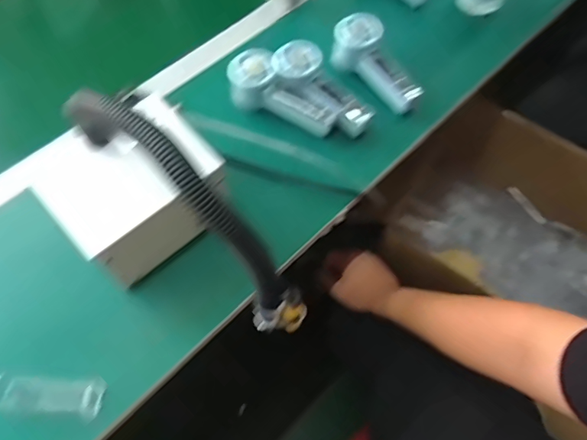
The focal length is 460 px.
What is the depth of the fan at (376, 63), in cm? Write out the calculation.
Opposite edges: (341, 19), (400, 114)
Actual size ≈ 15.9 cm
Size in the image = √((400 - 341)² + (114 - 19)²) = 112 px
Depth = focal length · actual size / size in the image = 460 · 15.9 / 112 = 65.3 cm
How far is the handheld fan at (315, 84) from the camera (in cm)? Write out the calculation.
Opposite edges: (282, 45), (359, 135)
Actual size ≈ 15.7 cm
Size in the image = √((359 - 282)² + (135 - 45)²) = 118 px
Depth = focal length · actual size / size in the image = 460 · 15.7 / 118 = 61.2 cm
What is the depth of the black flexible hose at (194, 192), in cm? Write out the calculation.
Opposite edges: (82, 88), (297, 329)
Actual size ≈ 31.4 cm
Size in the image = √((297 - 82)² + (329 - 88)²) = 323 px
Depth = focal length · actual size / size in the image = 460 · 31.4 / 323 = 44.7 cm
